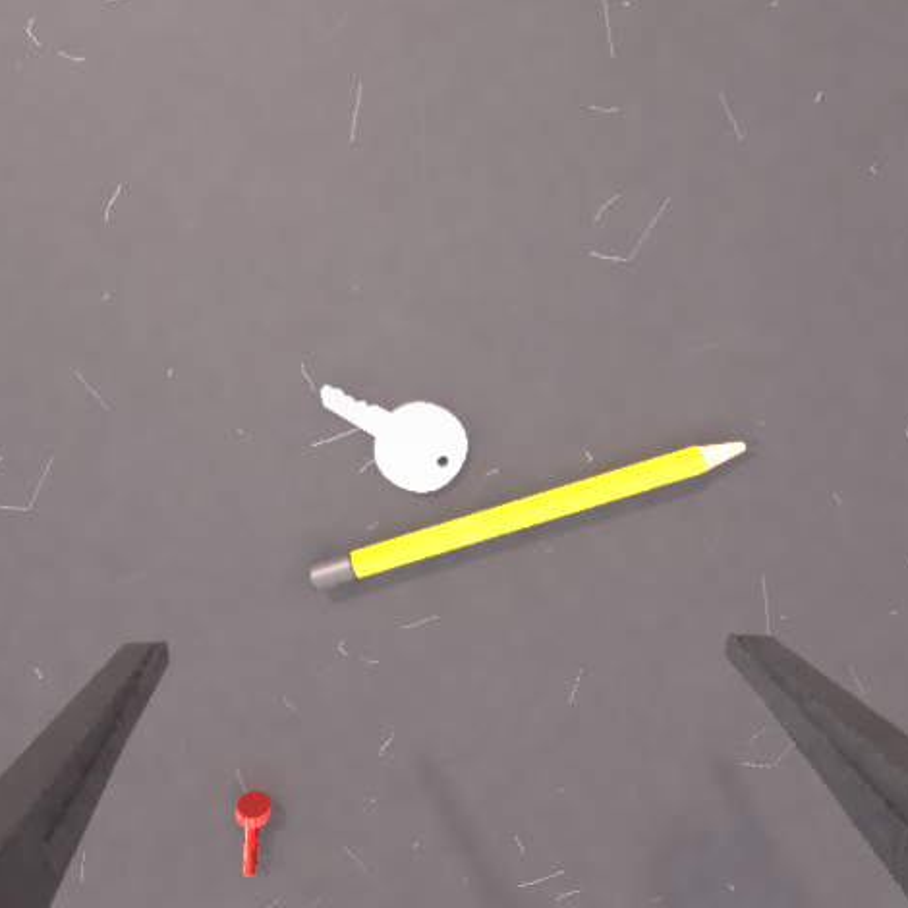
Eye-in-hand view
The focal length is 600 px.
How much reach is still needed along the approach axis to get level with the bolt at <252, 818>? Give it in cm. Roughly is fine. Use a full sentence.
In the pointing direction, the distance still to close between the jaws and the bolt at <252, 818> is 8 cm.
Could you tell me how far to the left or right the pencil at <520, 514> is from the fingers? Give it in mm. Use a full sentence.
Taken left-right from the claw, the pencil at <520, 514> is located 31 mm right.
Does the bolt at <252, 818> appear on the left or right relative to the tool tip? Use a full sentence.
Horizontally, the bolt at <252, 818> is offset from the gripper to the left.
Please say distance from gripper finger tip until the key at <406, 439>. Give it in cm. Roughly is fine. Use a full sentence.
The distance separating the key at <406, 439> from the fingertips is 9 cm.
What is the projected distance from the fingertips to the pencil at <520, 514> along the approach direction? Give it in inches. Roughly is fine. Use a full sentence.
Along where the gripper points, the separation between its tips and the pencil at <520, 514> is 3 in.
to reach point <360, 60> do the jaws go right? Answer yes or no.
No.
